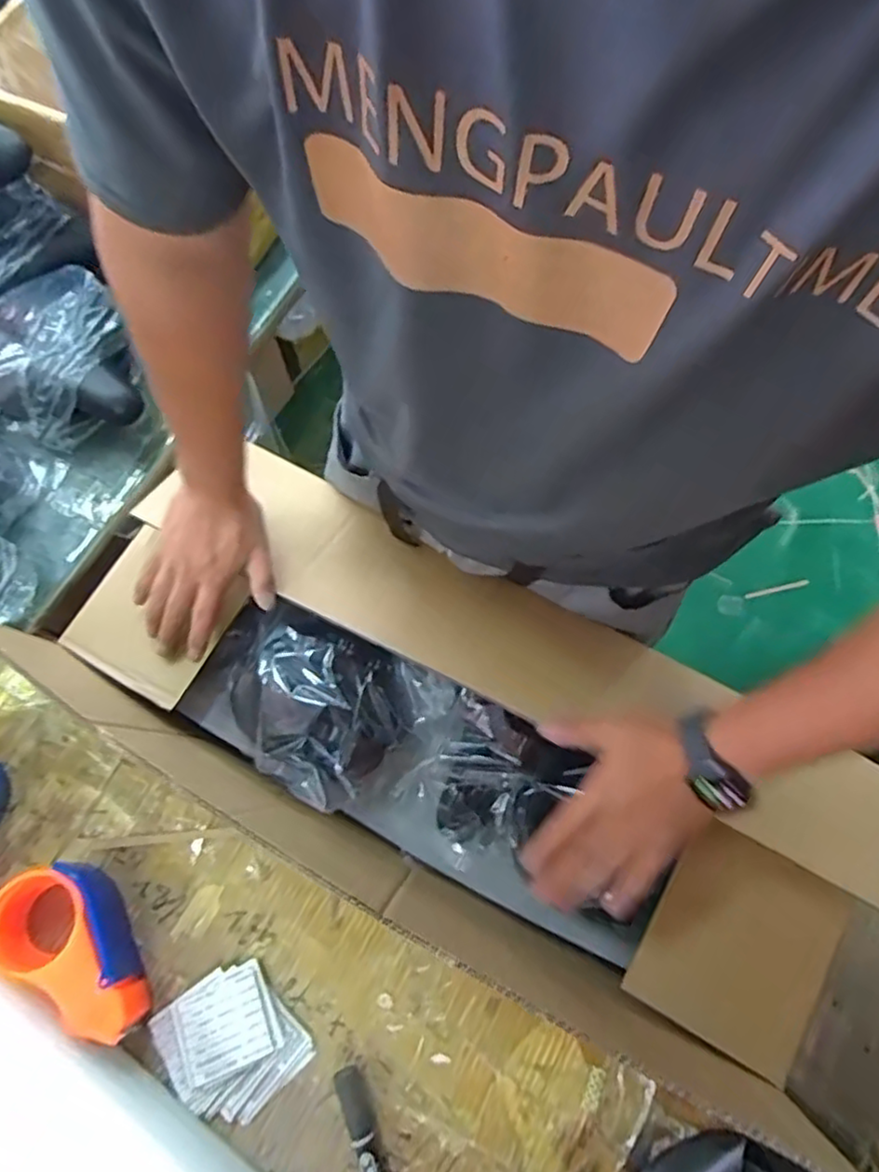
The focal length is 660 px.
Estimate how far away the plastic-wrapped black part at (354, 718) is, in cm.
67.5
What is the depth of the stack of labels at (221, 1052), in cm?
54.9
